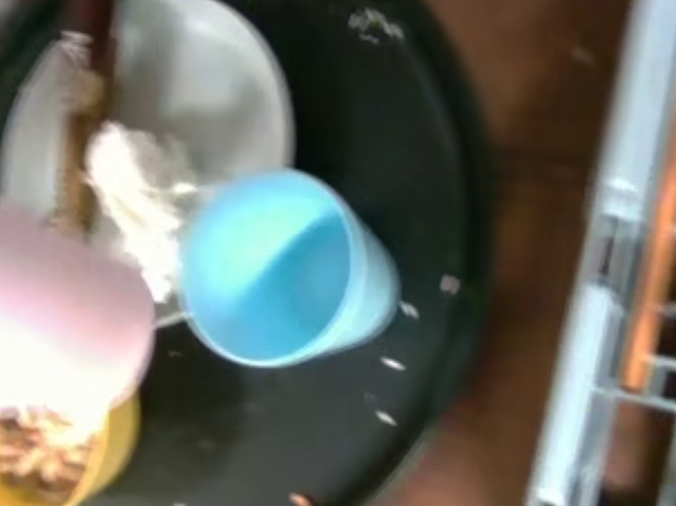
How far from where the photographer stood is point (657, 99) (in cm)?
23.1

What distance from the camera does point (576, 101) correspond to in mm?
338

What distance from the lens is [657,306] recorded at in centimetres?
29.3

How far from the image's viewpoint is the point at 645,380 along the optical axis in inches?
11.74

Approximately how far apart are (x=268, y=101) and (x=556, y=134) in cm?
14.2

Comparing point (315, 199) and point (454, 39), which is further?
point (454, 39)

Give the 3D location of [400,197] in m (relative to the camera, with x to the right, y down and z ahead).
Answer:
(0.029, -0.027, 0.355)

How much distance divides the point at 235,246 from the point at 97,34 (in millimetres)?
163

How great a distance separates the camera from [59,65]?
42.3cm

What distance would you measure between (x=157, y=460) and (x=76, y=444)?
0.046 m

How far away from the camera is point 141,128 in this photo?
1.351ft

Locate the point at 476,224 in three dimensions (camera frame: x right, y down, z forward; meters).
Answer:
(0.061, -0.013, 0.337)

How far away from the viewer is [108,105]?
0.398m

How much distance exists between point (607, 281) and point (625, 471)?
118 mm

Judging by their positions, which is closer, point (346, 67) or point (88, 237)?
point (346, 67)

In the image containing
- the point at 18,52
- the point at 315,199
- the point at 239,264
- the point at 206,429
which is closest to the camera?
the point at 315,199

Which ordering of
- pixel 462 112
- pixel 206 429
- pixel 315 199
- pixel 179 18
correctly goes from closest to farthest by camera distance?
pixel 315 199
pixel 462 112
pixel 206 429
pixel 179 18

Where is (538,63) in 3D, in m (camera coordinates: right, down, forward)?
(0.091, -0.087, 0.346)

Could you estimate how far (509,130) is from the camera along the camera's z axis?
0.347 m

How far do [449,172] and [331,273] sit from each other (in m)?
0.073

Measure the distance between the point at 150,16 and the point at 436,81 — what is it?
17.0 cm

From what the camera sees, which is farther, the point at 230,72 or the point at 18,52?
the point at 18,52

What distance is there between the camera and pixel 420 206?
1.153 feet
